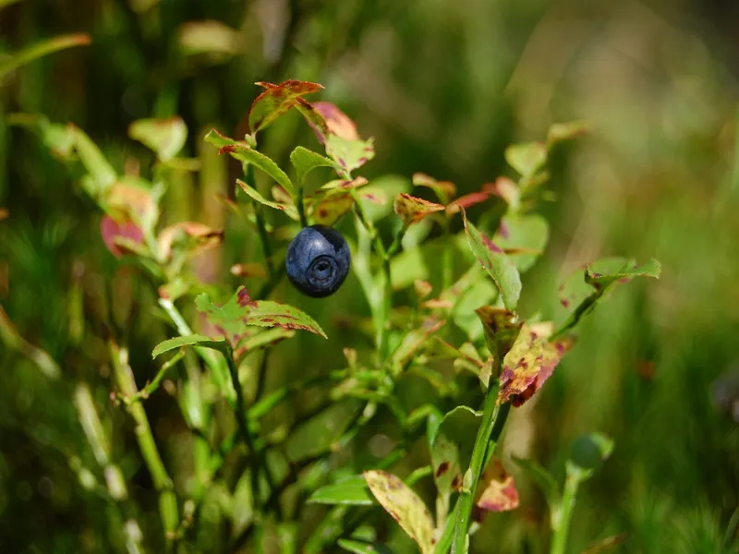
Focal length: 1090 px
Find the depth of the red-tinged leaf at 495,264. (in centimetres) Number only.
12.8

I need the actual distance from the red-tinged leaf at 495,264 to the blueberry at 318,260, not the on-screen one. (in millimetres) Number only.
21

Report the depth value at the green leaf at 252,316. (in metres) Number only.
0.123

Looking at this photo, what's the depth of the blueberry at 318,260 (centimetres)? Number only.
13.1

